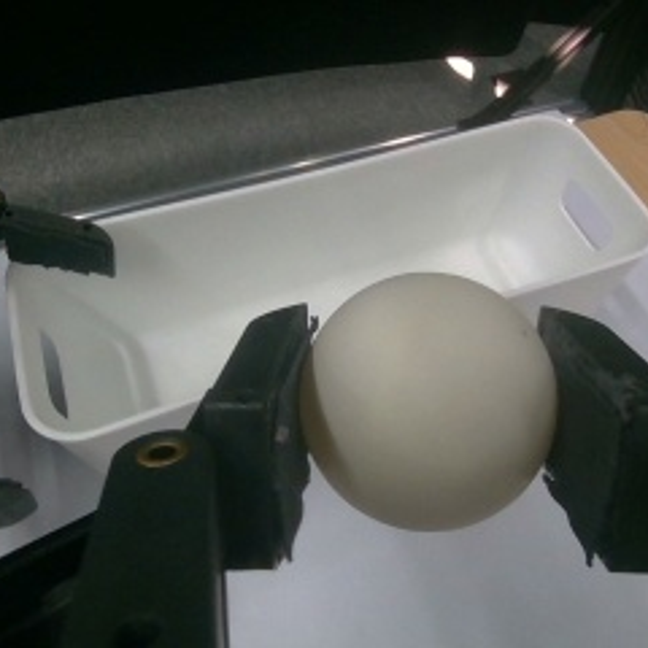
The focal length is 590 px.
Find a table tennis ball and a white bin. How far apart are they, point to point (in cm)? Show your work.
Table tennis ball: at (430, 373), depth ≈ 8.3 cm
White bin: at (498, 206), depth ≈ 35.9 cm
Offset in the image plane ≈ 10.7 cm
Depth offset = 35.9 − 8.3 = 27.6 cm
Distance = √(offset in the image plane² + depth offset²) = √(10.7² + 27.6²) = 29.6 cm
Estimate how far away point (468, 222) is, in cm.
36.3
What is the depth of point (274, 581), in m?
0.27
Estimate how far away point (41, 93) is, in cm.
116.2
